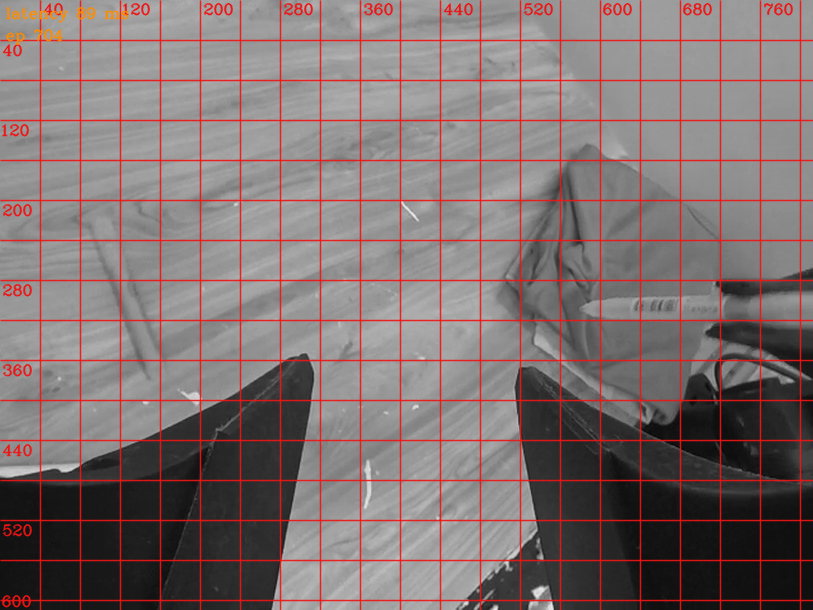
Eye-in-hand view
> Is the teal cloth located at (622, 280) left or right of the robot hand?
right
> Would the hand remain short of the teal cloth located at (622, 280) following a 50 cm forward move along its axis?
no
